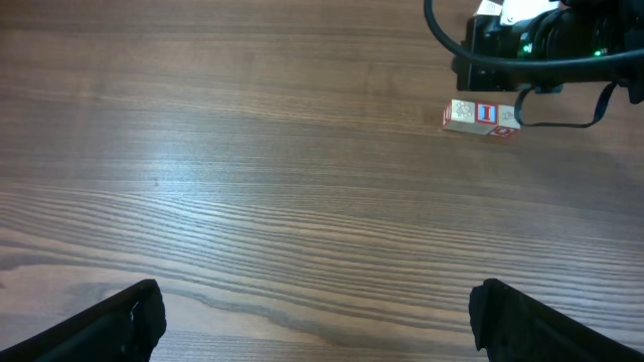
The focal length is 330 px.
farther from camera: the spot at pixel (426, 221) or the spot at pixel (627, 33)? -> Of the spot at pixel (426, 221) and the spot at pixel (627, 33), the more remote from the camera is the spot at pixel (426, 221).
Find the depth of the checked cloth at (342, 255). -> I'd need a view that shows the checked cloth, and this one doesn't.
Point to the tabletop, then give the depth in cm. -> (252, 201), 40.7 cm
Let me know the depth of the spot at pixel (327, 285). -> Relative to the camera, the spot at pixel (327, 285) sits at a depth of 38.3 cm.
